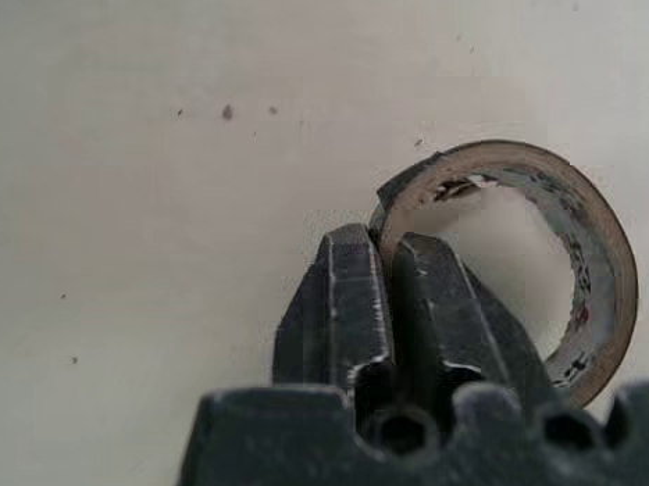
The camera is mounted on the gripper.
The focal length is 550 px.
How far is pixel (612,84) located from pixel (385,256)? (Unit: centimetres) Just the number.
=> 7.0
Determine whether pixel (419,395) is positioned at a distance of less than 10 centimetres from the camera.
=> Yes
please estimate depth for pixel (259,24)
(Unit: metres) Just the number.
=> 0.115
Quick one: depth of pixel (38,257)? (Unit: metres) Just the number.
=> 0.105
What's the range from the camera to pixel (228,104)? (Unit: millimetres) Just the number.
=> 113
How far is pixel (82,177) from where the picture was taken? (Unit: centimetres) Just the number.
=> 10.8
